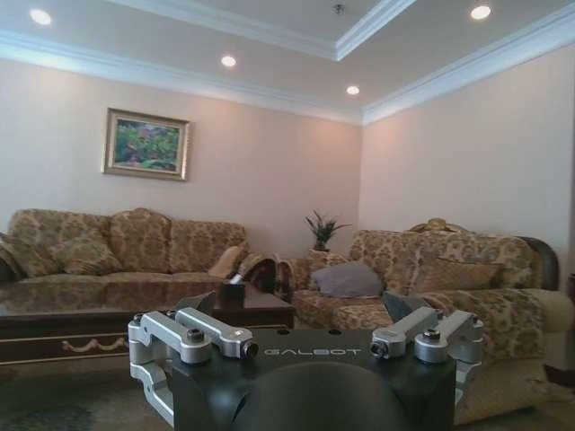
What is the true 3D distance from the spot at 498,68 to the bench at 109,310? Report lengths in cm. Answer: 330.4 centimetres or so.
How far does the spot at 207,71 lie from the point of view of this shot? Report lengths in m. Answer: The depth is 3.670 metres.
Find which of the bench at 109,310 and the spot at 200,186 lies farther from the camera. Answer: Probably the spot at 200,186.
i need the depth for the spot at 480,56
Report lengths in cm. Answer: 300.1 centimetres.
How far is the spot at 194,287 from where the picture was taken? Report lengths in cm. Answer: That's 227.9 centimetres.
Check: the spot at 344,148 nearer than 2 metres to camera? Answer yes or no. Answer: No.
